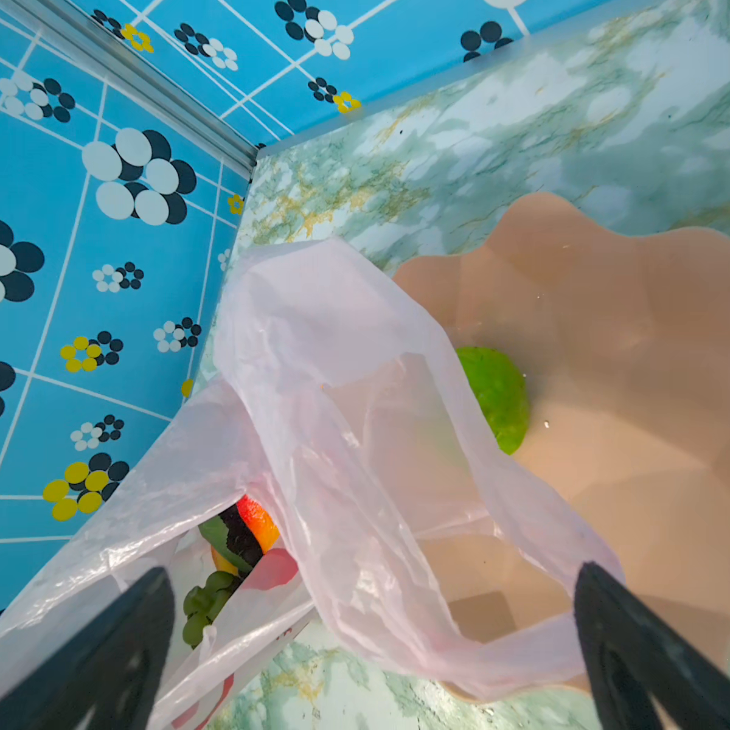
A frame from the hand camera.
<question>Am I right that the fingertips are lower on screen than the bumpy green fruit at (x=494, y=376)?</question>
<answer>Yes.</answer>
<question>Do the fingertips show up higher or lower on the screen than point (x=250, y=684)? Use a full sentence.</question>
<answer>The fingertips are higher in the frame.</answer>
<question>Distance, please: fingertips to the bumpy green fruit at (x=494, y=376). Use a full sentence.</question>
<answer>The separation between the fingertips and the bumpy green fruit at (x=494, y=376) measures 6.6 inches.</answer>
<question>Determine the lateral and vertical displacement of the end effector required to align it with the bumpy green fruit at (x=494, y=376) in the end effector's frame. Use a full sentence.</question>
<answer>The in-plane displacement from the gripper axis to the bumpy green fruit at (x=494, y=376) amounts to 2.9 inches to the right and 1.2 inches down.</answer>
